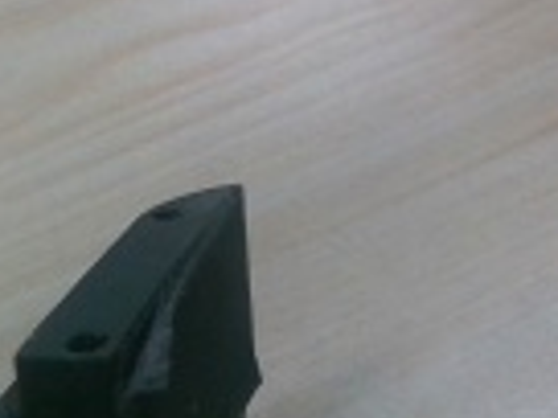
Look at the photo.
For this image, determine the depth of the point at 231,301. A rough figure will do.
0.09 m
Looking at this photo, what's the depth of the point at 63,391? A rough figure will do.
0.07 m
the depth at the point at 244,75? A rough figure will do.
0.16 m
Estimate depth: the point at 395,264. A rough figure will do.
0.14 m
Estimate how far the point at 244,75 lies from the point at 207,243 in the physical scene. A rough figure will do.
0.08 m
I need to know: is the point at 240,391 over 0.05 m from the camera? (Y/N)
Y
